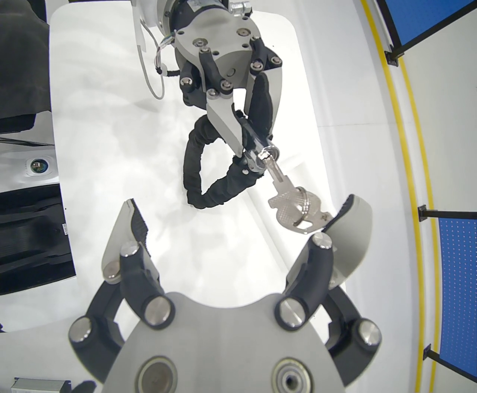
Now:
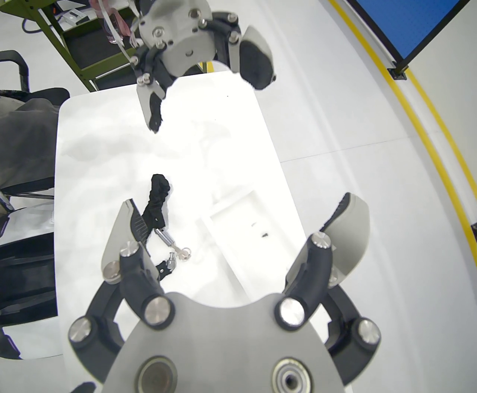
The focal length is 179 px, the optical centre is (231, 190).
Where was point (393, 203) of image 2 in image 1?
[364, 181]
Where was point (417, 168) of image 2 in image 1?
[388, 153]
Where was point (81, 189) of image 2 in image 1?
[95, 139]
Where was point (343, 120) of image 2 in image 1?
[339, 95]
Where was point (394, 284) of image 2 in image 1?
hidden
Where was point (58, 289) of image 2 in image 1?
[77, 261]
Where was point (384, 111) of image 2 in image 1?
[374, 94]
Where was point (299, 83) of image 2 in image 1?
[306, 45]
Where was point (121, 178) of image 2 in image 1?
[149, 129]
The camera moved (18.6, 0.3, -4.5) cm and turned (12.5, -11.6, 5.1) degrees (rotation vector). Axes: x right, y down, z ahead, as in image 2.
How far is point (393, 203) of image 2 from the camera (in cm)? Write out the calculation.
Same point in image 1: (364, 181)
Lens distortion: too large to triangulate
Estimated depth ≈ 114.7 cm
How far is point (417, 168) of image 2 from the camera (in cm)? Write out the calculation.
Same point in image 1: (388, 153)
Lens distortion: too large to triangulate
Estimated depth ≈ 124.6 cm
